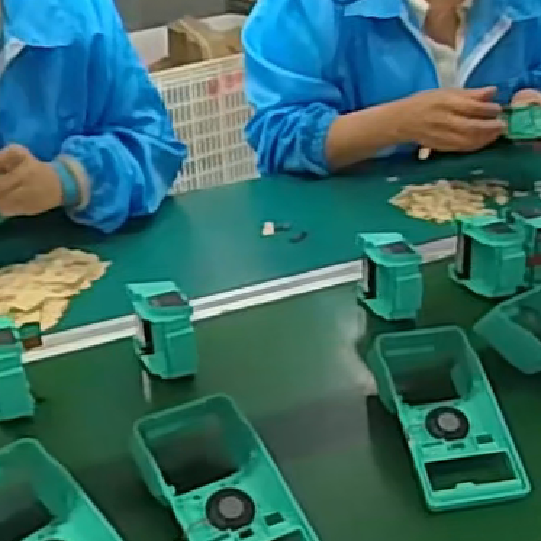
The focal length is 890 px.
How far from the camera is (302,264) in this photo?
1047 mm

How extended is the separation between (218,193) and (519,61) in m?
0.49

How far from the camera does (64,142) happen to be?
1107 mm

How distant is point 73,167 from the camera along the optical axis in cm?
106.6

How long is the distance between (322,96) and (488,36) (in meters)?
0.25

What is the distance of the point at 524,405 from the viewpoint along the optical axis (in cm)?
77.2

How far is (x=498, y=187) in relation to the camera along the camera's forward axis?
119.2 centimetres

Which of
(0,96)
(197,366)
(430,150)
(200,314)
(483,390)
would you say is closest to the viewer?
(483,390)

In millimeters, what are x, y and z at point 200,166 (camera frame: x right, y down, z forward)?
(-219, -329, 2839)

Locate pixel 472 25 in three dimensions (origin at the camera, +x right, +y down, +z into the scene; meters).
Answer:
(0.287, -0.348, 1.266)

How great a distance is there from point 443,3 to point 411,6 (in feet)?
0.19

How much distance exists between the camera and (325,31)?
4.023 ft

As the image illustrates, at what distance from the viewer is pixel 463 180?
124.6 cm

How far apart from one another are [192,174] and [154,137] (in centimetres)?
168.8

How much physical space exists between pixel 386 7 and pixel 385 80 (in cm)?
9.9

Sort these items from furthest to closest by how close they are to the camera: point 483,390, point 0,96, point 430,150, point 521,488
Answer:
point 430,150
point 0,96
point 483,390
point 521,488

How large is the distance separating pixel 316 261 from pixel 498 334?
28.8cm

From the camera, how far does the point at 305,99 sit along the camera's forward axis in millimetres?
1242

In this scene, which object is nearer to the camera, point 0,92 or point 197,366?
point 197,366

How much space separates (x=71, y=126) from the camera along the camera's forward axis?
1109 millimetres

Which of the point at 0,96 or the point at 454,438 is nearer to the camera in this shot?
the point at 454,438

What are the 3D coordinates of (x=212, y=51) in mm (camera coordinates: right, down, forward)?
(-177, -672, 2772)

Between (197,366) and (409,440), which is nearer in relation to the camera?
(409,440)
